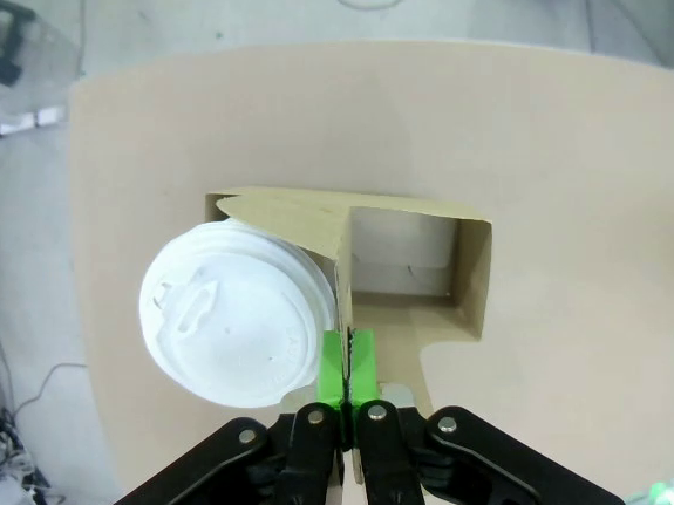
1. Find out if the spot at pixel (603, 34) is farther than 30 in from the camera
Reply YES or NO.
YES
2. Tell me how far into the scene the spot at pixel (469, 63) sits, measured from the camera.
40.4 cm
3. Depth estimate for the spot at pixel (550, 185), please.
41.7 cm
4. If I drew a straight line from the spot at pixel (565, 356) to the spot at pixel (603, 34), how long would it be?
143.8 cm
